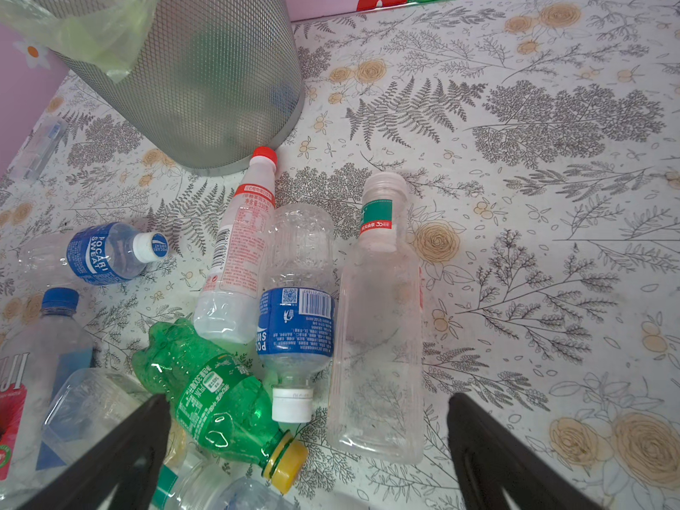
To reach the green-and-red neck label at 377,211, the green bottle would have to move horizontally in the image, toward the right.
Along the image's vertical axis, the blue label at 295,310 is displaced from the green bottle in this direction: up.
To get the green-and-red neck label at 377,211 to the position of the blue label at 295,310, move it in camera terms 69 mm to the left, 73 mm down and 29 mm back.
